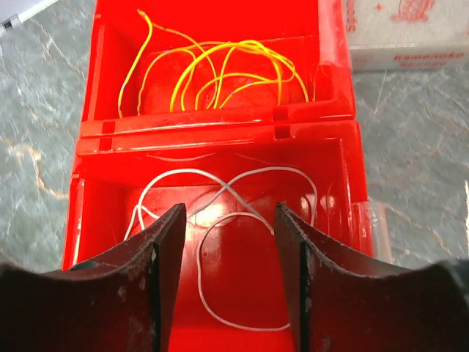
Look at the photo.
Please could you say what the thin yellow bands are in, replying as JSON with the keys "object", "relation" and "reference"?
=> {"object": "yellow bands", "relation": "in", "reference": "upper red container"}
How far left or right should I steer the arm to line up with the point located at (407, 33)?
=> 4.8in to the right to line up with the point located at (407, 33).
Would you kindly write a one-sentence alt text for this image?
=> A black two-fingered gripper hovers over two red containers holding yellow and white bands on a grey speckled surface.
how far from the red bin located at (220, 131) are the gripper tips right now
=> The red bin located at (220, 131) is 1.7in away.
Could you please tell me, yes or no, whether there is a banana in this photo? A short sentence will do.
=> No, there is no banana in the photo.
